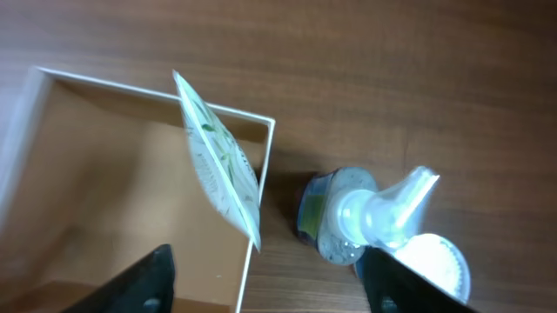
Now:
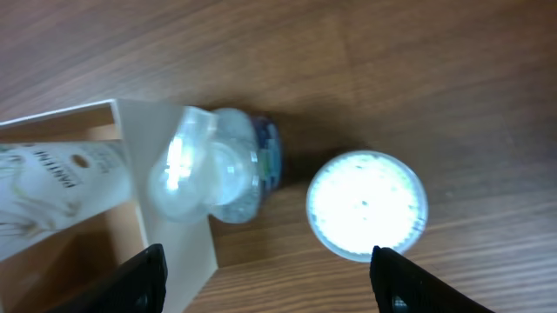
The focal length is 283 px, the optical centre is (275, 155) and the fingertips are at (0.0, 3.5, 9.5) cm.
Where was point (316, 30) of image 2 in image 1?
[387, 133]
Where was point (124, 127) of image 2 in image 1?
[270, 149]
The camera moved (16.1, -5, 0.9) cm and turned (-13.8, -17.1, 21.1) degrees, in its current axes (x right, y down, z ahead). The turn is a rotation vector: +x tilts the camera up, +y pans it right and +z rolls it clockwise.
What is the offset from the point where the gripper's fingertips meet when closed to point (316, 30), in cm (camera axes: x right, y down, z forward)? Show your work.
In image 1: (387, 133)
Lens distortion: small
With the camera's turn undone = (387, 133) rotated by (13.8, 17.1, -21.1) degrees = (478, -18)
Parallax in x = 478 - 316 = 162 px
Pixels from centre = 478 - 275 = 203 px
Depth = (focal length × move right - pixels from centre × move ahead) / parallax = (283 × 16.1 - 203 × 0.9) / 162 = (4556.3 - 182.7) / 162 = 4373.6 / 162 = 27.0 cm
Right of the camera = (x - centre x) × depth / focal length = (316 - 275) × 27.0 / 283 = 3.9 cm
Down from the camera = (y - centre y) × depth / focal length = (30 - 155) × 27.0 / 283 = -11.9 cm
Offset = (right, down, depth) - fingertips = (3.9, -11.9, 27.0) - (0.0, 3.5, 9.5) = (3.9, -15.4, 17.5) cm
Between the fingers? no
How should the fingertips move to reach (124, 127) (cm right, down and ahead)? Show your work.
In image 1: (270, 149)
Lens distortion: small
With the camera's turn undone = (270, 149) rotated by (13.8, 17.1, -21.1) degrees = (341, 65)
Parallax in x = 341 - 124 = 217 px
Pixels from centre = 341 - 275 = 66 px
Depth = (focal length × move right - pixels from centre × move ahead) / parallax = (283 × 16.1 - 66 × 0.9) / 217 = (4556.3 - 59.4) / 217 = 4496.9 / 217 = 20.7 cm
Right of the camera ≈ -11.2 cm
Down from the camera ≈ -2.1 cm
Offset = (right, down, depth) - fingertips = (-11.2, -2.1, 20.7) - (0.0, 3.5, 9.5) = (-11.2, -5.6, 11.2) cm
Between the fingers? no
